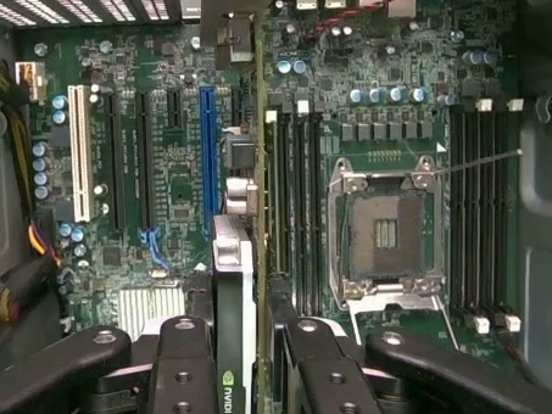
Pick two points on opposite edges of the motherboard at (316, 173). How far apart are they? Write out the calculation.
True size ~ 31.6 cm
Edge pixels: (34, 173), (514, 173)
Apparent size = 514 - 34 = 480 px
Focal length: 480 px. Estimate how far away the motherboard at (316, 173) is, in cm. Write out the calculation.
Depth = focal length * true size / apparent size = 480 * 31.6 / 480 = 31.6 cm
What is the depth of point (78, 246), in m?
0.31
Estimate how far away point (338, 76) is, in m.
0.31
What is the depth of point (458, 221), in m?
0.32
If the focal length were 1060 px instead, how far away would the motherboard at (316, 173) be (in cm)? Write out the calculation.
Depth = focal length * true size / apparent size = 1060 * 31.6 / 480 = 69.8 cm
